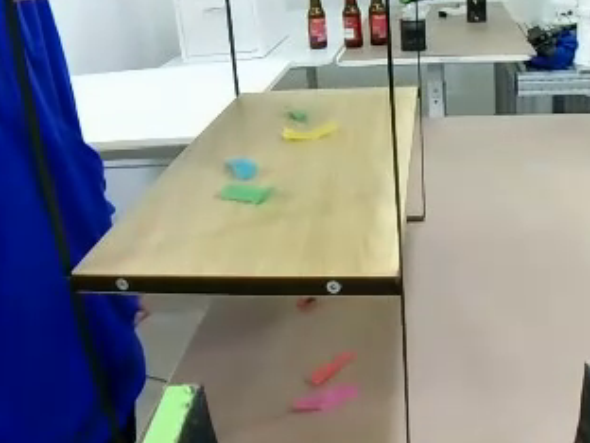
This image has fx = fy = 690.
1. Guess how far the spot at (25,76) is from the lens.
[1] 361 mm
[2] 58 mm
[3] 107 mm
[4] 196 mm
[1]
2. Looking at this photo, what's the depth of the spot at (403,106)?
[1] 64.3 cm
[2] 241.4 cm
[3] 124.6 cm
[1]
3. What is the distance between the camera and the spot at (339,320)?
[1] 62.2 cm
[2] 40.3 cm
[1]
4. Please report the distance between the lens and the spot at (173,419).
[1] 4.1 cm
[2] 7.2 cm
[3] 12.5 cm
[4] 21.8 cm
[3]
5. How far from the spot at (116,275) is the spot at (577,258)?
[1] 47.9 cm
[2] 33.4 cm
[1]
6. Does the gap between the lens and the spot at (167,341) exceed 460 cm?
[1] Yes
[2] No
[2]
